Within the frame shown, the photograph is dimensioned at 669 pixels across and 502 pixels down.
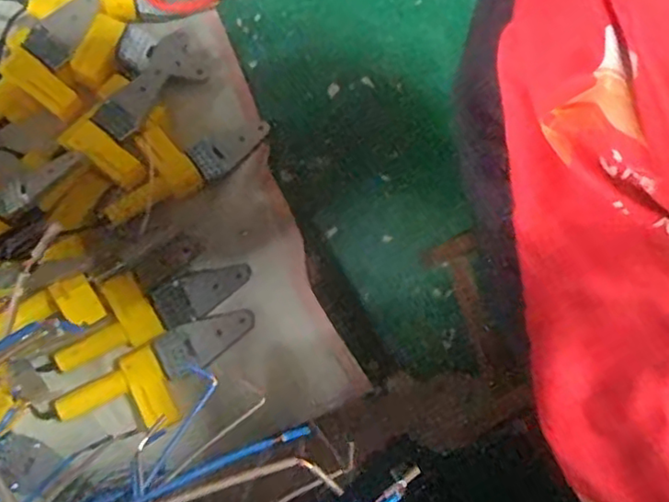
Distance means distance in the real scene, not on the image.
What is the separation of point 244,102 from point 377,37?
0.798 feet

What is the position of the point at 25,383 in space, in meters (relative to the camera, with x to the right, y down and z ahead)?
(-0.404, 0.174, 0.806)

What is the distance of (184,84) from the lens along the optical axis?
0.959 meters

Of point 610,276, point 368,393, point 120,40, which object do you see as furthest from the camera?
point 120,40

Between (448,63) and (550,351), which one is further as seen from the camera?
(448,63)

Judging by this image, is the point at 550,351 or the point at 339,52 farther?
the point at 339,52

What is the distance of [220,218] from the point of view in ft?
2.972

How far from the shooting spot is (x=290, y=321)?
88.7cm

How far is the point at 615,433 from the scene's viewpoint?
294mm

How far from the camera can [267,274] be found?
90.4cm

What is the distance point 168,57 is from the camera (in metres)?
0.968

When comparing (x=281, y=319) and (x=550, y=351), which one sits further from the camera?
(x=281, y=319)

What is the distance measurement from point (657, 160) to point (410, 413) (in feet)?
2.106

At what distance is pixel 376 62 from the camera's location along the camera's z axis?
995mm

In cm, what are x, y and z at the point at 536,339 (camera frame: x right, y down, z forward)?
(10.4, 4.6, 31.7)

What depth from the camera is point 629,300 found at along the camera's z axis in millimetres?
288

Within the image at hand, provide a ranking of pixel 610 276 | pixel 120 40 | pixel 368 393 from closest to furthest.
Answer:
1. pixel 610 276
2. pixel 368 393
3. pixel 120 40

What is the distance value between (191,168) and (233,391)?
0.328 m

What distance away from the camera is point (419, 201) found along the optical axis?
94.6cm

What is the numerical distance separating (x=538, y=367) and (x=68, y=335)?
2.298ft

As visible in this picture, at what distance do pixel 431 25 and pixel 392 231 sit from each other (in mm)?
348

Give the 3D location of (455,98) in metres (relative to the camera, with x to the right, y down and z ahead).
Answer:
(0.188, -0.237, 0.961)

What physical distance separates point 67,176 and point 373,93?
1.559ft
